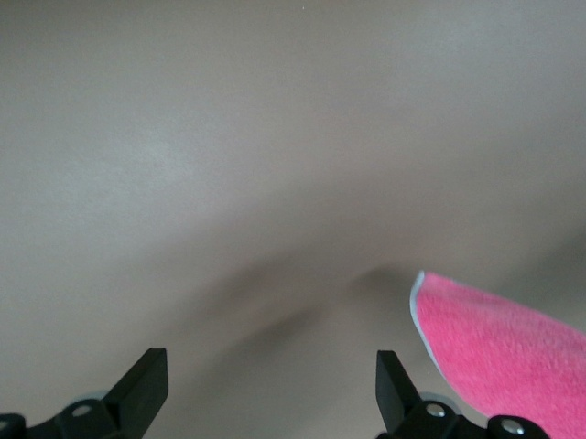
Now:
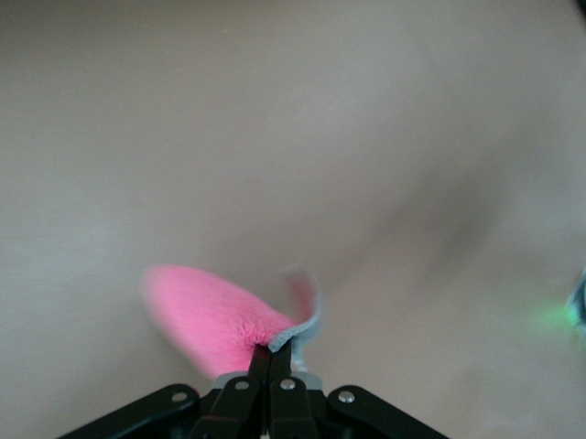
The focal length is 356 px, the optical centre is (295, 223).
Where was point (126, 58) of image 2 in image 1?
[253, 15]
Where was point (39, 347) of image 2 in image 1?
[132, 313]
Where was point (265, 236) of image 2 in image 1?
[361, 243]
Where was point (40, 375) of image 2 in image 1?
[130, 338]
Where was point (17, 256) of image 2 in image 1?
[121, 226]
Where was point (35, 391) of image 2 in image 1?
[125, 351]
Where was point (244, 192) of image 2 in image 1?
[351, 191]
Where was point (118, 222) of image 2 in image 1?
[216, 206]
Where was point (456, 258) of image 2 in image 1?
[569, 301]
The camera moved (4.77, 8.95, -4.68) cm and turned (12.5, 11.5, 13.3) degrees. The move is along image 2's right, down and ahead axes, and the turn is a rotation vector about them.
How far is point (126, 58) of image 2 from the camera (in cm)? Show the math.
Same point in image 1: (253, 15)
Lens distortion: small
Corrected for the turn = (253, 15) rotated by (-12.5, -11.5, -13.3) degrees = (149, 122)
Parallax in y = 122 - 58 = 64 px
Pixels from centre = 122 - 223 = -101 px
Depth = (focal length · move down - pixels from centre · move ahead) / parallax = (356 · 8.95 - (-101) · (-4.68)) / 64 = (3186.2 - 472.68) / 64 = 2713.52 / 64 = 42.4 cm
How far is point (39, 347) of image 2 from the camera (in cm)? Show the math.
Same point in image 1: (132, 313)
Lens distortion: small
Corrected for the turn = (132, 313) rotated by (-12.5, -11.5, -13.3) degrees = (55, 474)
Parallax in y = 474 - 347 = 127 px
Pixels from centre = 474 - 223 = 251 px
Depth = (focal length · move down - pixels from centre · move ahead) / parallax = (356 · 8.95 - 251 · (-4.68)) / 127 = (3186.2 - (-1174.68)) / 127 = 4360.88 / 127 = 34.3 cm
